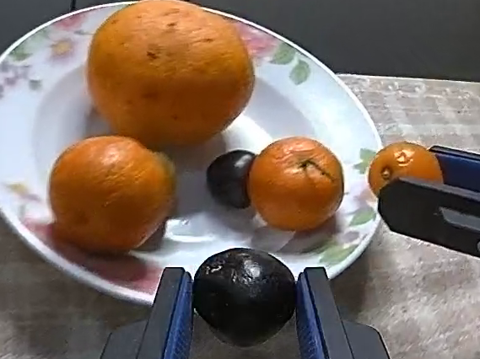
Treated as a south-up map, would the small dark fruit near (243, 291) lie to the north of the large orange near (111, 192)?
Yes
A sideways reach starts at the small dark fruit near (243, 291) and ends at the large orange near (111, 192). Which image direction is that, right or left?
Left
Dragging the mouse pointer from the small dark fruit near (243, 291) to the large orange near (111, 192) in this image, which way would it move, left or right?
Left
Sweeping your gaze down the frame from its upper edge, which would you notice first, the large orange near (111, 192) or the small dark fruit near (243, 291)?
The large orange
Was the camera aimed too far left to have the flowered plate near (32, 109) centred?
No
